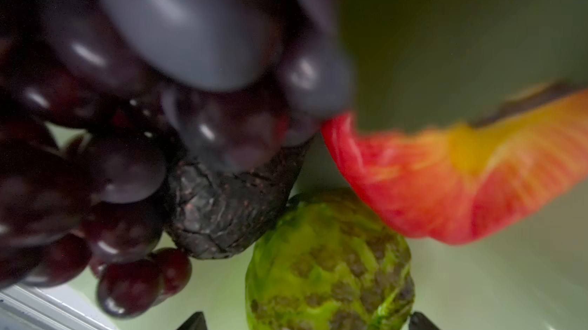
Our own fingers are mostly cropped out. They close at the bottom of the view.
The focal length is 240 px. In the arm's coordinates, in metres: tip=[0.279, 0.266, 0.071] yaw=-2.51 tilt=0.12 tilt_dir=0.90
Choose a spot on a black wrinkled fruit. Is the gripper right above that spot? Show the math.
Black wrinkled fruit: at (224, 207)
Spot straight below the gripper: (302, 326)
Offset right in the picture ≈ -0.024 m
Offset up in the picture ≈ 0.050 m
Picture right, in the arm's axes = (cos(yaw), sin(yaw)) = (cos(-2.51), sin(-2.51)) = (-0.807, -0.590)
Picture up, in the arm's axes = (-sin(yaw), cos(yaw)) = (0.590, -0.807)
Move = offset right * picture right + offset up * picture up = -0.024 * (-0.807, -0.590) + 0.050 * (0.590, -0.807) = (0.049, -0.026) m
Goal = tip + move = (0.279, 0.266) + (0.049, -0.026) = (0.328, 0.240) m
Length of the move = sqrt(0.049^2 + (-0.026)^2) = 0.055 m
Lined up (within 0.02 m)? 0.055 >= 0.02, so no
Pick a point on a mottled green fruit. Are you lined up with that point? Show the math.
Mottled green fruit: at (331, 286)
Spot straight below the gripper: (302, 326)
Offset right in the picture ≈ 0.011 m
Offset up in the picture ≈ 0.023 m
Picture right, in the arm's axes = (cos(yaw), sin(yaw)) = (cos(-2.51), sin(-2.51)) = (-0.807, -0.590)
Picture up, in the arm's axes = (-sin(yaw), cos(yaw)) = (0.590, -0.807)
Move = offset right * picture right + offset up * picture up = 0.011 * (-0.807, -0.590) + 0.023 * (0.590, -0.807) = (0.005, -0.025) m
Goal = tip + move = (0.279, 0.266) + (0.005, -0.025) = (0.284, 0.241) m
Length of the move = sqrt(0.005^2 + (-0.025)^2) = 0.025 m
Lined up (within 0.02 m)? 0.025 >= 0.02, so no
